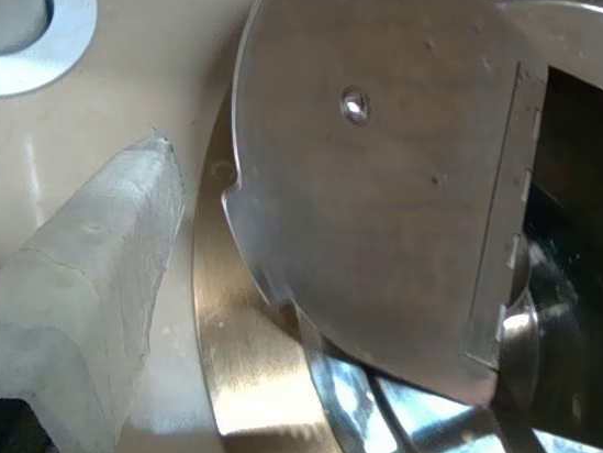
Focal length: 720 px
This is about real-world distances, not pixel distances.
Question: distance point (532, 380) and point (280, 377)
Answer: approx. 0.082 m

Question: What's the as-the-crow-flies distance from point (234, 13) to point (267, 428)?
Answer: approx. 0.131 m

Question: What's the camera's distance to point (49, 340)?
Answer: approx. 0.087 m

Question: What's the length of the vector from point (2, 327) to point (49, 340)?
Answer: approx. 0.006 m

